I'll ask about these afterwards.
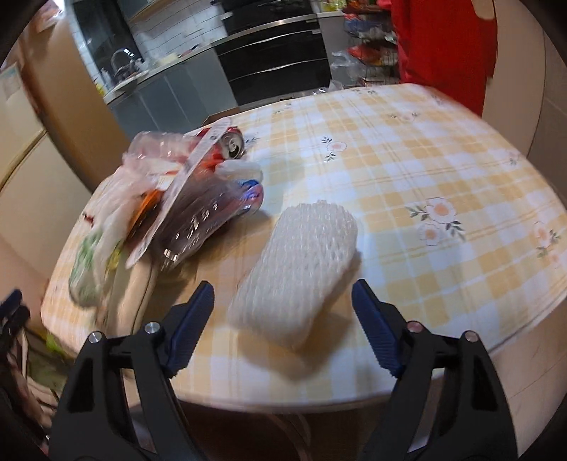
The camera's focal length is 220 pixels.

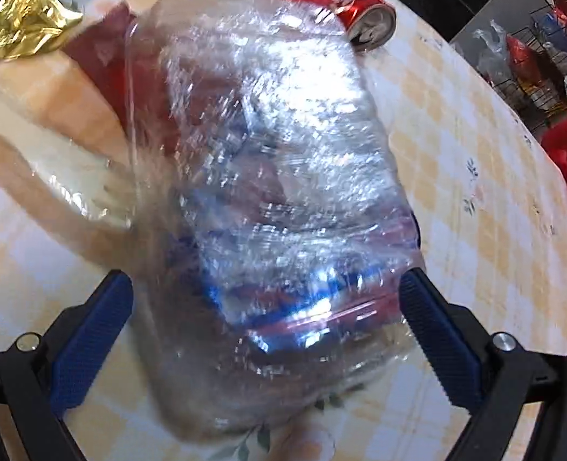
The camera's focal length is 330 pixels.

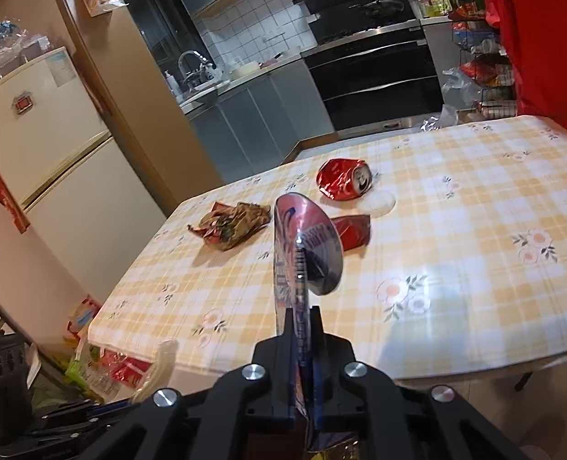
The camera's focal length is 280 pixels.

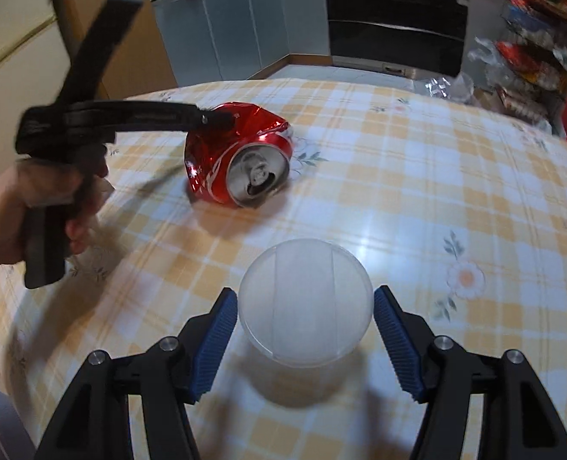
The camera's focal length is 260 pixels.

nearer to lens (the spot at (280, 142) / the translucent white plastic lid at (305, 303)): the translucent white plastic lid at (305, 303)
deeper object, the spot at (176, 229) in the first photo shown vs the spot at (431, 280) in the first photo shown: the spot at (176, 229) in the first photo shown
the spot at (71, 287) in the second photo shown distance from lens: 4.2 inches
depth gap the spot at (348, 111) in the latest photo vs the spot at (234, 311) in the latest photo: 6.5 inches
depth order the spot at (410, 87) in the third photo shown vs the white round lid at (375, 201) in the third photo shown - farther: the spot at (410, 87) in the third photo shown
